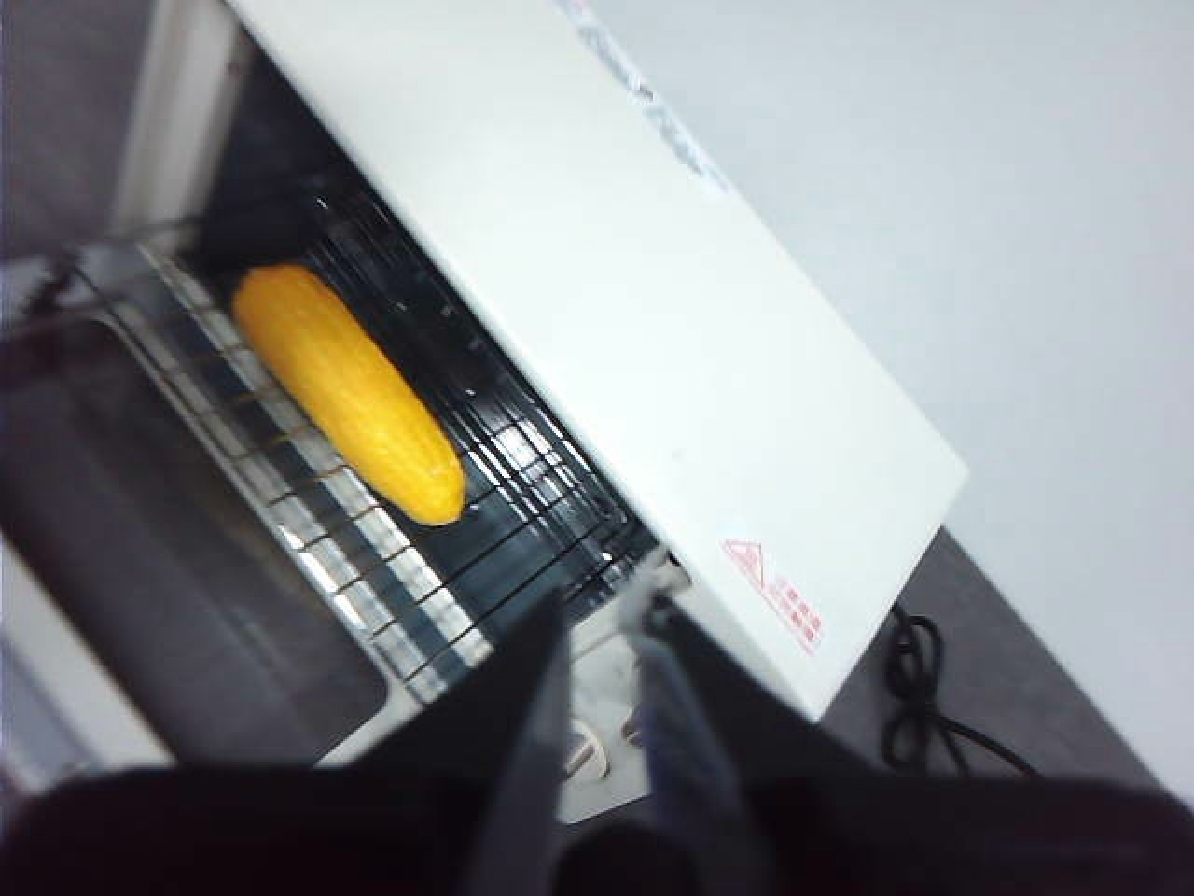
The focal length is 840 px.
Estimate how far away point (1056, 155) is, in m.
0.568
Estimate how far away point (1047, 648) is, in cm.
78.5
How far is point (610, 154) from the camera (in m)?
0.385
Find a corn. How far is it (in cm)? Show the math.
Location: (295, 322)
Opposite edges: (254, 271), (453, 520)
Apparent size = √((453 − 254)² + (520 − 271)²) = 319 px
Actual size ≈ 13.5 cm
Distance from the camera = focal length × actual size / apparent size = 840 × 13.5 / 319 = 35.5 cm
